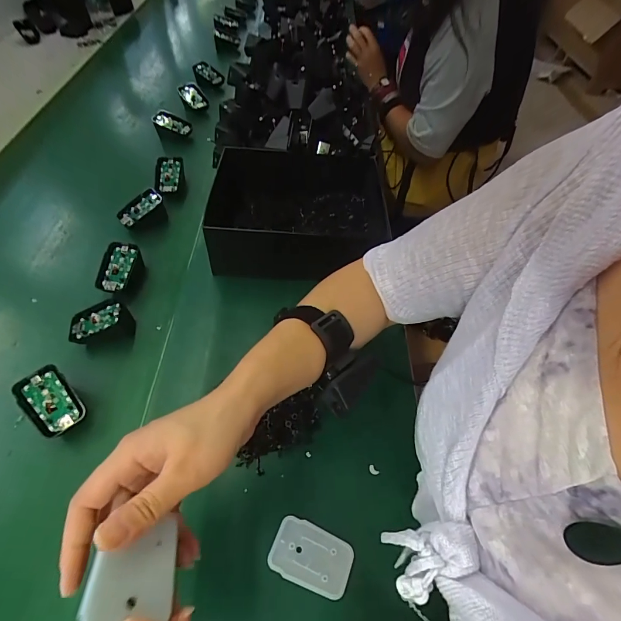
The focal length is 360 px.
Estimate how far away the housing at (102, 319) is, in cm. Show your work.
Edge pixels: (68, 334), (135, 321)
True size ≈ 8.4 cm
Size in the image = √((135 - 68)² + (334 - 321)²) = 68 px
Distance = focal length · true size / size in the image = 360 · 8.4 / 68 = 44.5 cm
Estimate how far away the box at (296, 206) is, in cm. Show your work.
Edge pixels: (203, 215), (388, 216)
True size ≈ 27.9 cm
Size in the image = √((388 - 203)² + (216 - 215)²) = 185 px
Distance = focal length · true size / size in the image = 360 · 27.9 / 185 = 54.3 cm
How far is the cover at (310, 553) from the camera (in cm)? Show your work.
Edge pixels: (273, 540), (349, 574)
True size ≈ 7.3 cm
Size in the image = √((349 - 273)² + (574 - 540)²) = 83 px
Distance = focal length · true size / size in the image = 360 · 7.3 / 83 = 31.7 cm
